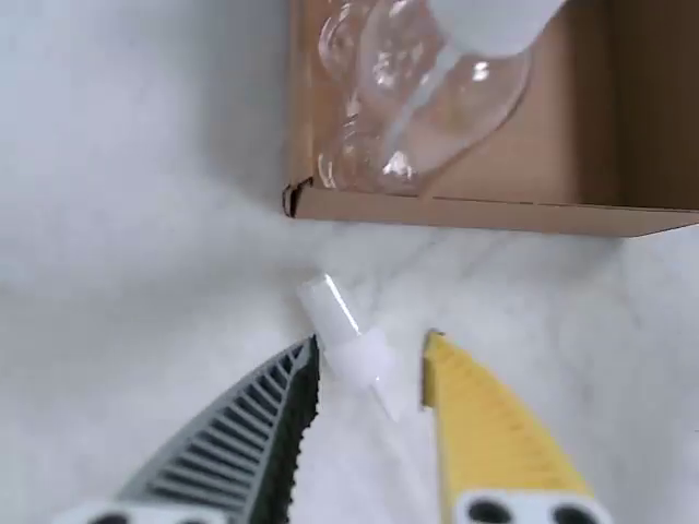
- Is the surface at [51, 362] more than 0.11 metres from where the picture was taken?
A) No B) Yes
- B) Yes
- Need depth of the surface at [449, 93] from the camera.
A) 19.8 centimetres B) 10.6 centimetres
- B) 10.6 centimetres
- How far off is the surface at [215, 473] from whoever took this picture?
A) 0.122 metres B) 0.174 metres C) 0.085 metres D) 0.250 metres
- C) 0.085 metres
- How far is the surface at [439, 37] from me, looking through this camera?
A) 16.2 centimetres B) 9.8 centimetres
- B) 9.8 centimetres
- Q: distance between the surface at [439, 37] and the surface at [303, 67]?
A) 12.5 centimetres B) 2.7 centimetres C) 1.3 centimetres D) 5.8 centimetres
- D) 5.8 centimetres
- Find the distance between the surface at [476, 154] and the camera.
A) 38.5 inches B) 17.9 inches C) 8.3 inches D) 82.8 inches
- C) 8.3 inches
